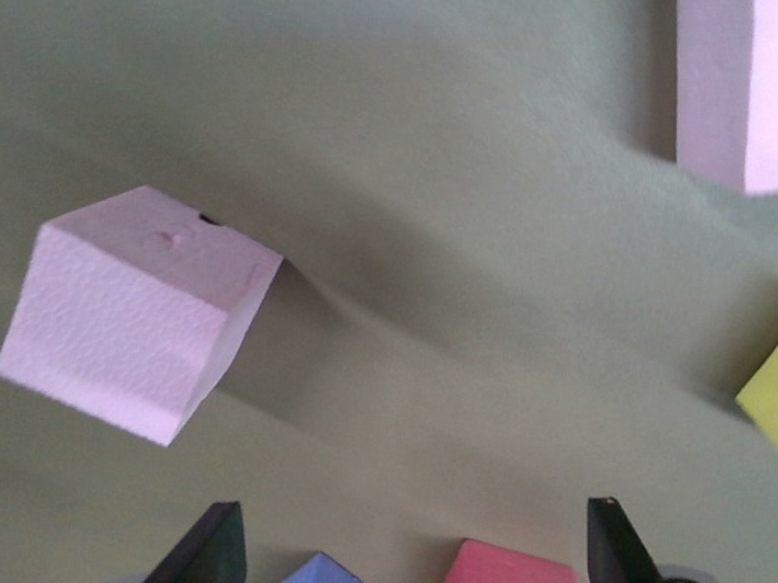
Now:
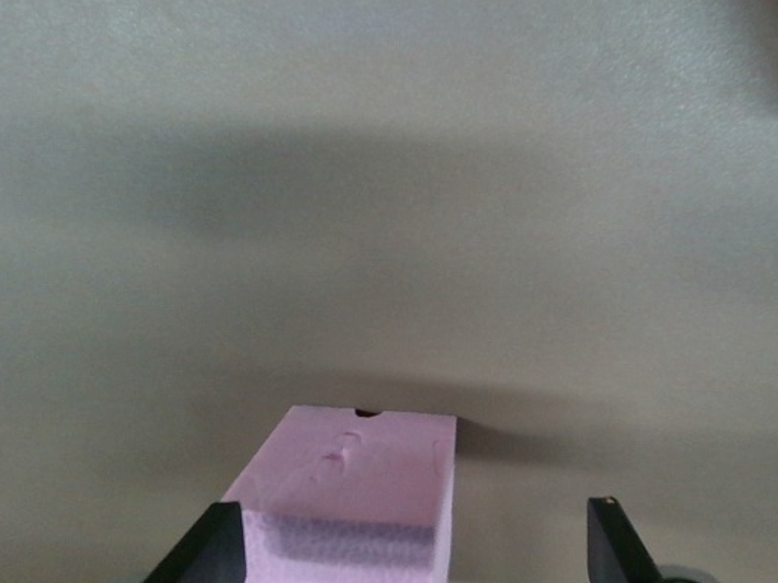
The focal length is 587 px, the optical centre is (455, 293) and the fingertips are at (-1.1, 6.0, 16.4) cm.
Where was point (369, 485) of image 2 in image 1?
[188, 267]
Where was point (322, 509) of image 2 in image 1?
[140, 264]
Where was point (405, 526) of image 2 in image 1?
[206, 303]
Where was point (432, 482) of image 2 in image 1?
[243, 286]
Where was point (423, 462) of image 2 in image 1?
[241, 272]
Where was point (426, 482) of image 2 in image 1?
[238, 284]
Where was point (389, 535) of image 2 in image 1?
[189, 303]
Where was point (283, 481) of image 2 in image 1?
[114, 231]
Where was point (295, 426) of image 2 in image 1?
[141, 201]
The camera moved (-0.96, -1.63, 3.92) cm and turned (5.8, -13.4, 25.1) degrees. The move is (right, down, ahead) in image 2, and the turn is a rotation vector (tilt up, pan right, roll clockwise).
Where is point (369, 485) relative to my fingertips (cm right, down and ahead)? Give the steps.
Same point in image 1: (188, 267)
Lens distortion: small
With the camera's turn undone = (188, 267) rotated by (-5.8, 13.4, -25.1) degrees = (360, 405)
Disparity in y = 405 - 485 = -80 px
Pixels from centre = 405 - 293 = 112 px
Depth = (focal length * move down - pixels from centre * move ahead) / disparity = (587 * (-1.63) - 112 * 3.92) / (-80) = (-956.81 - 439.04) / (-80) = -1395.85 / (-80) = 17.4 cm
Right of the camera = (x - centre x) * depth / focal length = (369 - 455) * 17.4 / 587 = -2.5 cm
Down from the camera = (y - centre y) * depth / focal length = (485 - 293) * 17.4 / 587 = 5.7 cm
Offset = (right, down, depth) - fingertips = (-2.5, 5.7, 17.4) - (-1.1, 6.0, 16.4) = (-1.4, -0.3, 1.0) cm
Between the fingers? maybe
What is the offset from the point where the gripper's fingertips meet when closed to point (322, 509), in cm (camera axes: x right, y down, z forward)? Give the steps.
Same point in image 1: (140, 264)
Lens distortion: small
With the camera's turn undone = (140, 264) rotated by (-5.8, 13.4, -25.1) degrees = (322, 420)
Disparity in y = 420 - 509 = -89 px
Pixels from centre = 420 - 293 = 127 px
Depth = (focal length * move down - pixels from centre * move ahead) / disparity = (587 * (-1.63) - 127 * 3.92) / (-89) = (-956.81 - 497.84) / (-89) = -1454.65 / (-89) = 16.3 cm
Right of the camera = (x - centre x) * depth / focal length = (322 - 455) * 16.3 / 587 = -3.7 cm
Down from the camera = (y - centre y) * depth / focal length = (509 - 293) * 16.3 / 587 = 6.0 cm
Offset = (right, down, depth) - fingertips = (-3.7, 6.0, 16.3) - (-1.1, 6.0, 16.4) = (-2.6, 0.0, -0.1) cm
Between the fingers? maybe
